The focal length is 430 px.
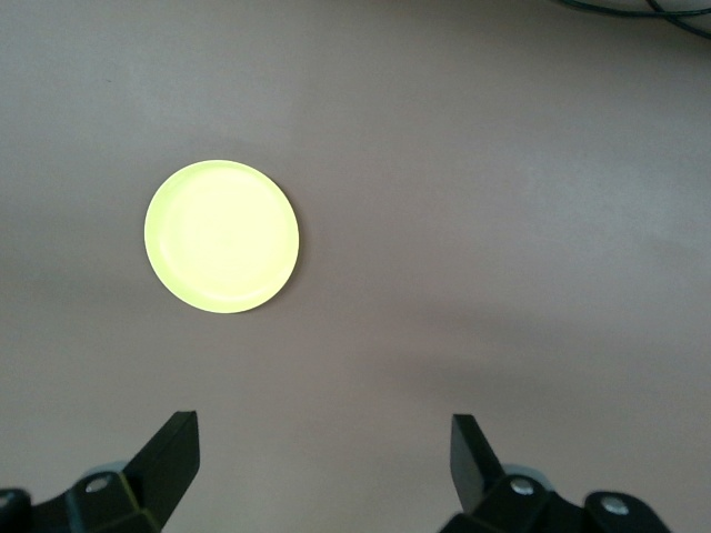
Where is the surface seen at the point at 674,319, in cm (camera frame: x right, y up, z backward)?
(40.8, -6.6, -54.8)

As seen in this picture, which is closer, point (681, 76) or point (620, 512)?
point (620, 512)

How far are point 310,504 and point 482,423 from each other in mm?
258

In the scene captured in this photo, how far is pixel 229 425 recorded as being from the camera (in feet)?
1.846

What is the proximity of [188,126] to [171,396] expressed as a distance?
34.2 cm

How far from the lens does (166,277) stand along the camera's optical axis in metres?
0.522

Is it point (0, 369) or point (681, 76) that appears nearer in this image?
point (681, 76)

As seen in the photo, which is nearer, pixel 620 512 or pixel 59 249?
pixel 620 512

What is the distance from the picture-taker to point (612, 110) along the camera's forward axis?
0.509m

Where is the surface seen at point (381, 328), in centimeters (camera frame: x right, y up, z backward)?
(2.9, -7.6, -54.6)

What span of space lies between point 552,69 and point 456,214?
0.203 meters

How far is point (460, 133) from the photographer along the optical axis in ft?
1.676

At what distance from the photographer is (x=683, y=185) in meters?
0.523

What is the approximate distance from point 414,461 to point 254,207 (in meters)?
0.393

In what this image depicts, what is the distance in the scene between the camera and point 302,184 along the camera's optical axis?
1.696 ft

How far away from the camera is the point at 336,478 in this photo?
577mm

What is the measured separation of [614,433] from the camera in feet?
1.873

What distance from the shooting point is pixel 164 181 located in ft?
1.684

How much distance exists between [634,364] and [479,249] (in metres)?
0.260

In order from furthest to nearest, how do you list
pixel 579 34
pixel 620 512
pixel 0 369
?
pixel 0 369
pixel 579 34
pixel 620 512

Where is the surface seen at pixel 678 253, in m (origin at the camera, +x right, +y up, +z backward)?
(0.402, 0.018, -0.536)

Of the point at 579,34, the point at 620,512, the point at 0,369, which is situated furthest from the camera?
the point at 0,369

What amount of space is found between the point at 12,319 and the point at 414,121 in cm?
55.7
